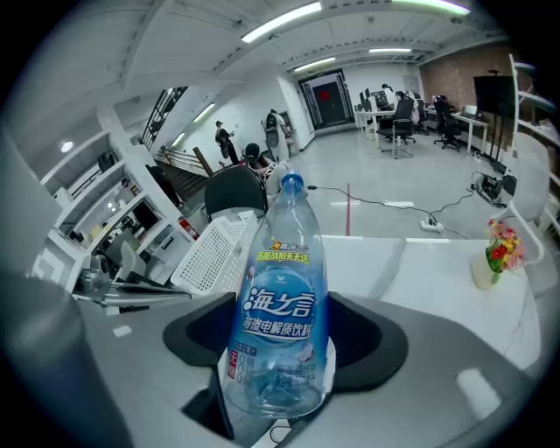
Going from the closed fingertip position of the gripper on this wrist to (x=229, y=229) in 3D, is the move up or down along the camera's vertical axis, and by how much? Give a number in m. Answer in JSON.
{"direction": "up", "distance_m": 0.044}

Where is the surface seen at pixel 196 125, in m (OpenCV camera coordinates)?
(-3.197, -3.903, 3.769)

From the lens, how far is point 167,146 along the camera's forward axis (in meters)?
3.955

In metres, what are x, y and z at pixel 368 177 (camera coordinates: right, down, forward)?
(1.167, -0.671, 1.491)

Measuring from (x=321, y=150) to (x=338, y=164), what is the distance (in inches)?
52.33

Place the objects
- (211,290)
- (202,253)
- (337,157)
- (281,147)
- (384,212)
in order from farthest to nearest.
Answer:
1. (281,147)
2. (337,157)
3. (384,212)
4. (202,253)
5. (211,290)

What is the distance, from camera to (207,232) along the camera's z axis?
56.7 cm

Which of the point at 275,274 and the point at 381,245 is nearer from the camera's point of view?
the point at 275,274

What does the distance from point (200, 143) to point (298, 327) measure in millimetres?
6333

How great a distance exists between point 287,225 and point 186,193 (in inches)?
176.86

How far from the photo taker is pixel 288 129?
3231mm

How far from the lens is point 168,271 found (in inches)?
50.08

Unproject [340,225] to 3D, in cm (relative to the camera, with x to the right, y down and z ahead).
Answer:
(53.4, -2.3, 110.7)

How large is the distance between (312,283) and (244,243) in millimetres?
381

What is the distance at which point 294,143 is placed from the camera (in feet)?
11.132

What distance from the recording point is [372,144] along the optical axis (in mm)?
2365

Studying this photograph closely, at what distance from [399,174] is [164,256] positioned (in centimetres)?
304.1

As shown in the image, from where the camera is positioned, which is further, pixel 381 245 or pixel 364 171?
pixel 364 171

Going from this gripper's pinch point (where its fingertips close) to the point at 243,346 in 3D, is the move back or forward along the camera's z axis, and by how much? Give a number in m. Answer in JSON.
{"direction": "back", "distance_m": 0.039}

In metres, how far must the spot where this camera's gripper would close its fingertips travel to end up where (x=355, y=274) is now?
0.377

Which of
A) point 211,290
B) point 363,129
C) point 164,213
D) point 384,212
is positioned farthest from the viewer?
point 363,129

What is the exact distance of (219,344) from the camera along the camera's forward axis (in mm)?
71

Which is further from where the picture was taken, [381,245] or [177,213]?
[177,213]

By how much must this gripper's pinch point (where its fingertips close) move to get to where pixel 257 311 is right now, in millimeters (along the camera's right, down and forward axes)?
(-7, -3, -35)

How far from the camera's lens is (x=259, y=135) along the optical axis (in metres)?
3.626

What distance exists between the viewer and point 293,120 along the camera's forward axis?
3.079m

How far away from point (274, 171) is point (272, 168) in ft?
0.267
